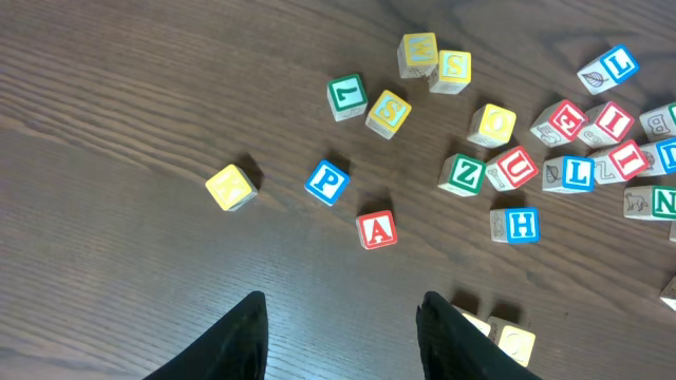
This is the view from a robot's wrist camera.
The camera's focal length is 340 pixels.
the yellow cube at x=230, y=188 lateral side vs the fingertips:
left
TCP line-up move for the yellow-topped cube at x=416, y=53 (inches; use signs: + is right and down):
[3, -2]
fingertip plane to the yellow cube at x=230, y=188 (inches):
8
